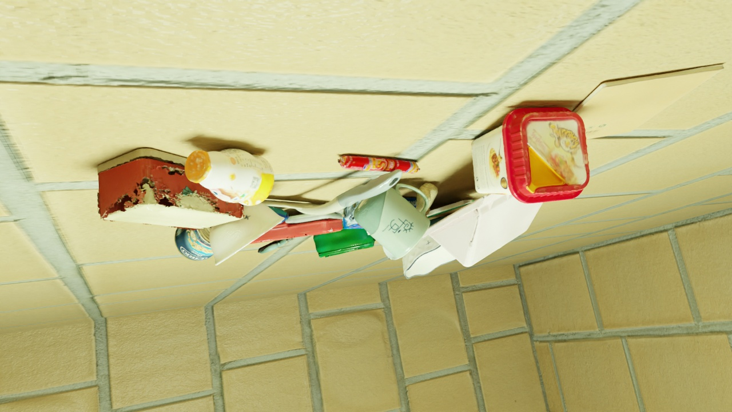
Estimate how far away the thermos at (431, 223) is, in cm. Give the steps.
Edge pixels: (385, 255), (448, 214)
Real span parallel to the image plane ≈ 17.3 cm
Span in the image = √((448 − 385)² + (255 − 214)²) = 75 px
Focal length ≈ 520 px
Depth = focal length × real span ÷ span in the image = 520 × 17.3 ÷ 75 = 119.9 cm
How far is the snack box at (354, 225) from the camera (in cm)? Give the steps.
Edge pixels: (343, 214), (416, 205)
Real span parallel to the image plane ≈ 14.8 cm
Span in the image = √((416 − 343)² + (214 − 205)²) = 74 px
Depth = focal length × real span ÷ span in the image = 520 × 14.8 ÷ 74 = 104.0 cm
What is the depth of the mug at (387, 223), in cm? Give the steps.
Edge pixels: (361, 201), (407, 253)
Real span parallel to the image plane ≈ 11.5 cm
Span in the image = √((407 − 361)² + (253 − 201)²) = 69 px
Depth = focal length × real span ÷ span in the image = 520 × 11.5 ÷ 69 = 86.7 cm
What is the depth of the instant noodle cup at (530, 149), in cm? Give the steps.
Edge pixels: (471, 155), (587, 155)
Real span parallel to the image plane ≈ 15.1 cm
Span in the image = 587 − 471 = 116 px
Depth = focal length × real span ÷ span in the image = 520 × 15.1 ÷ 116 = 67.7 cm
